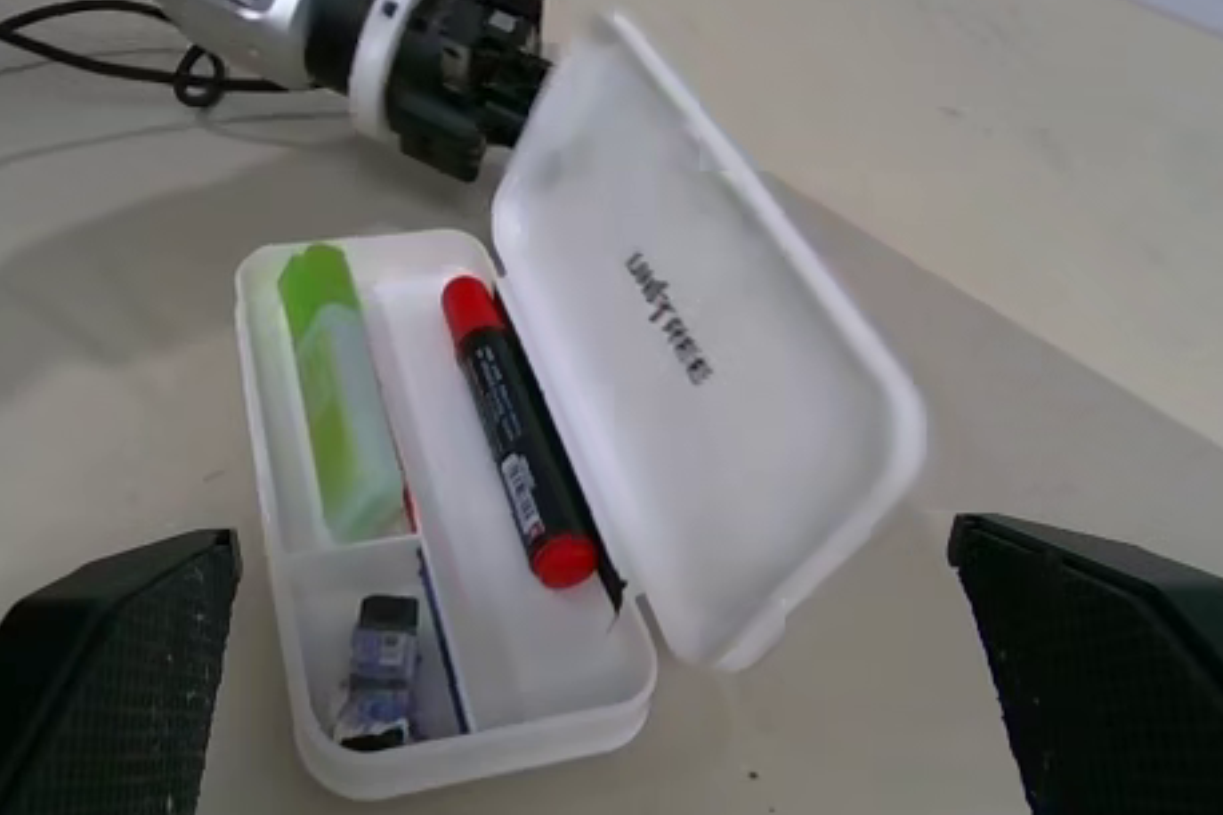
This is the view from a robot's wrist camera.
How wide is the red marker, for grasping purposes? 1.9 centimeters
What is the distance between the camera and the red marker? 29.4 centimeters
